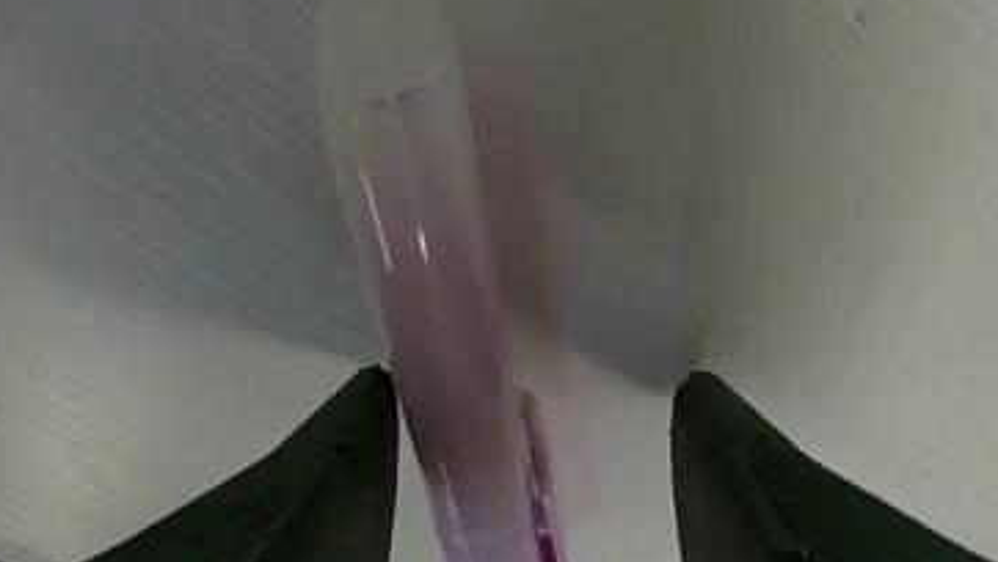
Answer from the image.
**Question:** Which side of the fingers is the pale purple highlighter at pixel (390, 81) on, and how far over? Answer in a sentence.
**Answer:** For the fingers to line up with the pale purple highlighter, the hand should shift 1.4 cm left.

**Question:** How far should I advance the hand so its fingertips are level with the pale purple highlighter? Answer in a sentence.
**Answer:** For the fingertips to be even with the pale purple highlighter, the arm must advance 0.5 cm.

